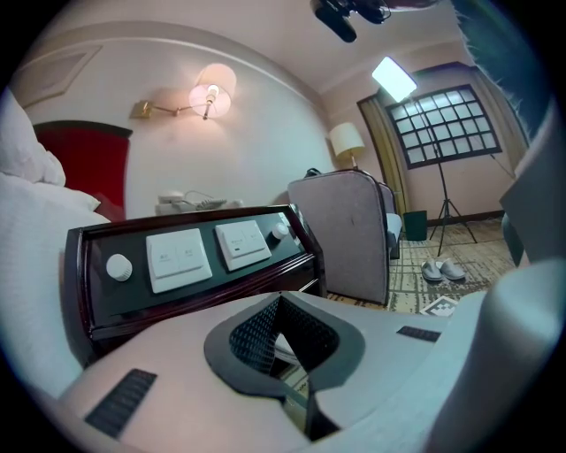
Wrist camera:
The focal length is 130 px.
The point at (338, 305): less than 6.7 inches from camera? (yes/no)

Yes

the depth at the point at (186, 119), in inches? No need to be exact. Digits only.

22

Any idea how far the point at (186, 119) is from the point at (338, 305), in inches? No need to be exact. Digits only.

39

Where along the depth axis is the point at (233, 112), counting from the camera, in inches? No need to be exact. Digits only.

30

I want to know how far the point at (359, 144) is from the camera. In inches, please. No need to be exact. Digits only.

56

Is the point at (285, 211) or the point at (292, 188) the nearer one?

point at (285, 211)

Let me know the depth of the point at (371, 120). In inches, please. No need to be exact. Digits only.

60

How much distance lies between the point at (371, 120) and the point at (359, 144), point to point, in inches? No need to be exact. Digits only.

29

